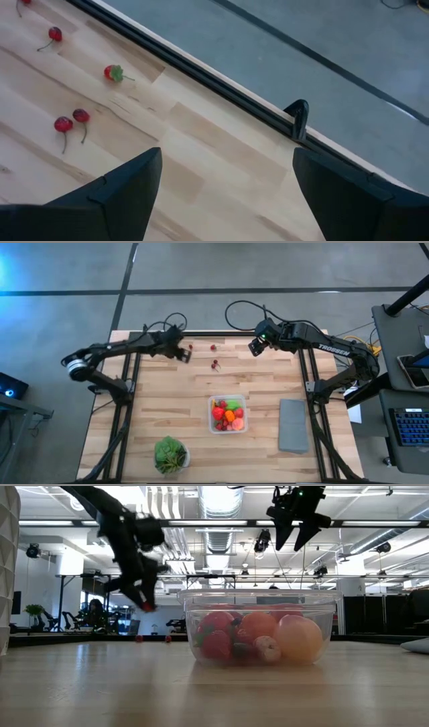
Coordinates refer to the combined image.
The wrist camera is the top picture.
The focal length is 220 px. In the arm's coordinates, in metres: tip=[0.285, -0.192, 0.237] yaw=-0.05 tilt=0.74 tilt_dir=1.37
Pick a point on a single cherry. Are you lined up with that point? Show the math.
Single cherry: pixel (54, 35)
Where the gripper would land if it went straight down: (198, 188)
Offset right in the picture: about -0.253 m
Offset up in the picture: about 0.243 m
Picture right, in the arm's axes = (cos(yaw), sin(yaw)) = (cos(-0.05), sin(-0.05)) = (0.999, -0.050)
Picture up, in the arm's axes = (-sin(yaw), cos(yaw)) = (0.050, 0.999)
Move = offset right * picture right + offset up * picture up = -0.253 * (0.999, -0.050) + 0.243 * (0.050, 0.999) = (-0.241, 0.255) m
New position = tip + move = (0.285, -0.192) + (-0.241, 0.255) = (0.044, 0.063) m
Length of the move = sqrt((-0.241)^2 + 0.255^2) = 0.351 m
Lined up (within 0.02 m)? 0.351 >= 0.02, so no
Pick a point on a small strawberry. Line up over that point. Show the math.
Small strawberry: pixel (112, 74)
Where the gripper would land if it went straight down: (198, 188)
Offset right in the picture: about -0.149 m
Offset up in the picture: about 0.178 m
Picture right, in the arm's axes = (cos(yaw), sin(yaw)) = (cos(-0.05), sin(-0.05)) = (0.999, -0.050)
Picture up, in the arm's axes = (-sin(yaw), cos(yaw)) = (0.050, 0.999)
Move = offset right * picture right + offset up * picture up = -0.149 * (0.999, -0.050) + 0.178 * (0.050, 0.999) = (-0.140, 0.185) m
New position = tip + move = (0.285, -0.192) + (-0.140, 0.185) = (0.145, -0.007) m
Length of the move = sqrt((-0.140)^2 + 0.185^2) = 0.232 m
Lined up to begin with (within 0.02 m)? 0.232 >= 0.02, so no
